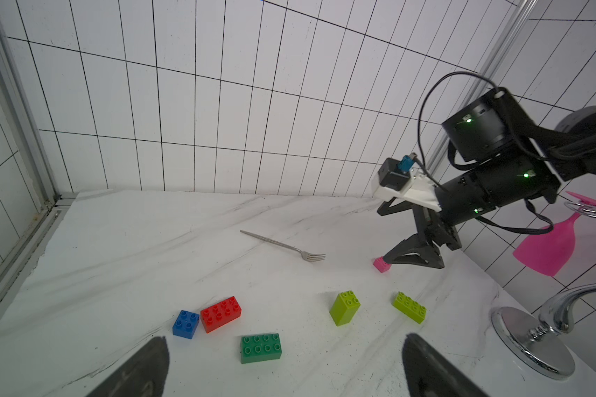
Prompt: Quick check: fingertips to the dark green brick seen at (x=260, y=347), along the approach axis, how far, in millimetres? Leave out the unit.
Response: 178

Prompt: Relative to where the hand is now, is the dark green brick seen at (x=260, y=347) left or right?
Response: left

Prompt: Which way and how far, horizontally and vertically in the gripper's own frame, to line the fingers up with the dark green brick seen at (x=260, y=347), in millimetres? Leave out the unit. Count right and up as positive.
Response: [-30, -259]

